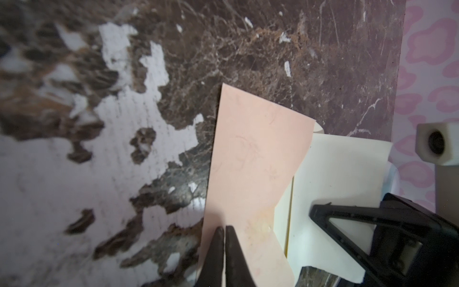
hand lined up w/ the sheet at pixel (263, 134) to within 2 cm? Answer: Nope
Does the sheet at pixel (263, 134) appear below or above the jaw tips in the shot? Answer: Above.
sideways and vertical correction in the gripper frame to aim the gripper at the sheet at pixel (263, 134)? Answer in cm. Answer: 2.9 cm to the right and 4.3 cm up.
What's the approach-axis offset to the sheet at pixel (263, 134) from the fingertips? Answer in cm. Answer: 4.1 cm.
